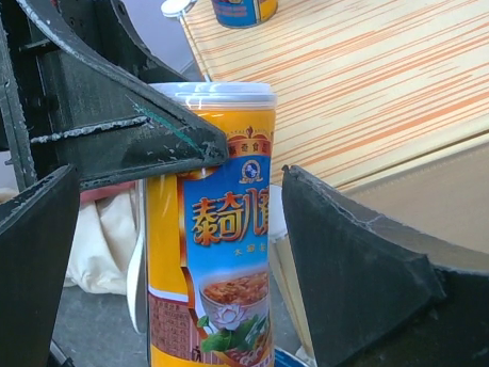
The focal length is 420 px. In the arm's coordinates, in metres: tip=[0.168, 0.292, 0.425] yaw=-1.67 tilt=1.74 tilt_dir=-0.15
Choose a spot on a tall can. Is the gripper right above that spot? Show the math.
Tall can: at (211, 238)
Spot straight below the gripper: (207, 240)
Error right in the picture ~ 0.002 m
Error up in the picture ~ 0.001 m
Picture right, in the arm's axes = (cos(yaw), sin(yaw)) = (cos(-1.67), sin(-1.67)) = (-0.099, -0.995)
Picture up, in the arm's axes = (-sin(yaw), cos(yaw)) = (0.995, -0.099)
Move = error right * picture right + error up * picture up = 0.002 * (-0.099, -0.995) + 0.001 * (0.995, -0.099) = (0.001, -0.002) m
Target = tip + move = (0.168, 0.292) + (0.001, -0.002) = (0.169, 0.290) m
Length of the move = sqrt(0.001**2 + (-0.002)**2) = 0.002 m
Lined up (within 0.02 m)? 0.002 < 0.02, so yes
